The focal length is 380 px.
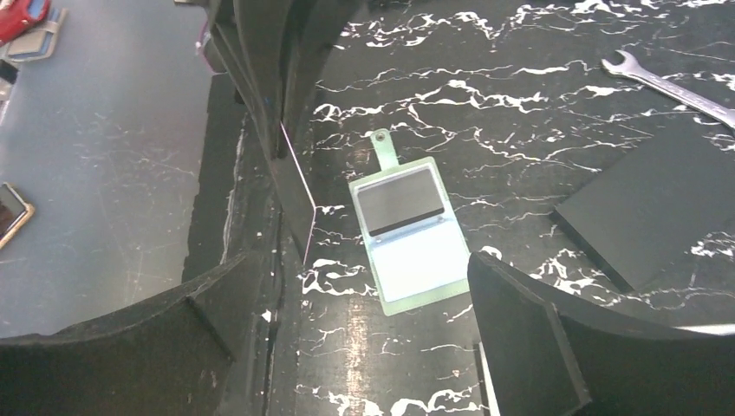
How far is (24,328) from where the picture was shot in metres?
0.474

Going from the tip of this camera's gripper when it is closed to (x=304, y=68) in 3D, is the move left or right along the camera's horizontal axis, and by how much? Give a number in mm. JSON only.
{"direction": "left", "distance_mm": 23}

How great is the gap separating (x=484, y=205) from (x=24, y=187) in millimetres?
654

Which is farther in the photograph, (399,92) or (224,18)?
(399,92)

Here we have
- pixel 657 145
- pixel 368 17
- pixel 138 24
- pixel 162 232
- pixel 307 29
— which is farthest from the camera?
pixel 138 24

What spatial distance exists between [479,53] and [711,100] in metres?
0.252

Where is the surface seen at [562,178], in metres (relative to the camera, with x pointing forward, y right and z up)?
(0.403, 0.210, 0.035)

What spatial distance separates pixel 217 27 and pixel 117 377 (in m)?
0.180

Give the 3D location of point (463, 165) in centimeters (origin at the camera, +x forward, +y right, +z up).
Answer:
(43.0, 10.9, 5.2)

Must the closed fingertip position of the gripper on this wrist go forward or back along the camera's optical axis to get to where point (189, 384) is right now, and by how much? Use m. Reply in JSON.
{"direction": "back", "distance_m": 0.059}

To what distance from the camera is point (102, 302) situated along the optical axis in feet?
1.523

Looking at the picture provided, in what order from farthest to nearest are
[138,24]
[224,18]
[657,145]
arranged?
1. [138,24]
2. [657,145]
3. [224,18]

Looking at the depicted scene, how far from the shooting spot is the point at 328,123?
484 mm

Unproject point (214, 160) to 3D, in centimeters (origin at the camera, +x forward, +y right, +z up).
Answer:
(49.8, -20.4, 6.8)

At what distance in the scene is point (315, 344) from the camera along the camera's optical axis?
1.307 ft

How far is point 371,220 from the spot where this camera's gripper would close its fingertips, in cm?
26.6

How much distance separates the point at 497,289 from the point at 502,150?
34.3 cm

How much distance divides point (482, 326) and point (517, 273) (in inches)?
1.14

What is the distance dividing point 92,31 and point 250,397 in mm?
657

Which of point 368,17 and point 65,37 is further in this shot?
point 65,37

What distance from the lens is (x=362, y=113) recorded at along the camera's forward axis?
0.478 m

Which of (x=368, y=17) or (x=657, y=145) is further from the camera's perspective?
(x=368, y=17)

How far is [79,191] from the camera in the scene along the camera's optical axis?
0.529 metres

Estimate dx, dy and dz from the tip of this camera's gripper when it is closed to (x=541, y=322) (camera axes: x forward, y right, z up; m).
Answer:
(-0.062, 0.048, -0.008)

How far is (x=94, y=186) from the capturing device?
527mm

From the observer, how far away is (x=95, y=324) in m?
0.079

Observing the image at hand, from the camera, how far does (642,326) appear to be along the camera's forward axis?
0.239 ft
